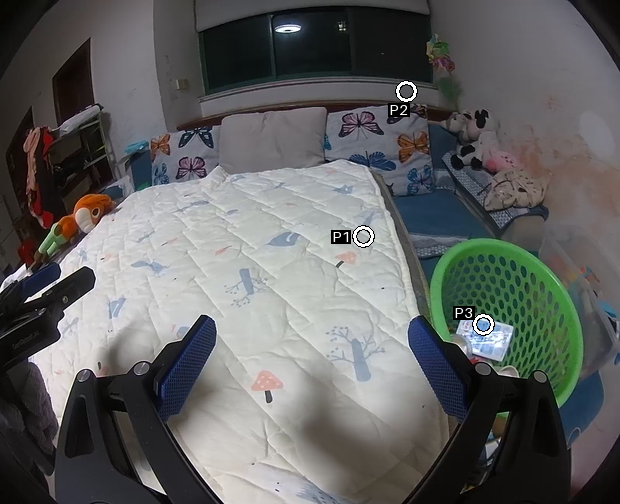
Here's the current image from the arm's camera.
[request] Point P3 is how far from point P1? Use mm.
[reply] Roughly 267 mm.
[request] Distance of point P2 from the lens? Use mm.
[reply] Roughly 1528 mm.
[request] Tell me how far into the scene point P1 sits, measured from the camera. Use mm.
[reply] Roughly 341 mm.
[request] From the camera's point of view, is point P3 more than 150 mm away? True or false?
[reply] True.
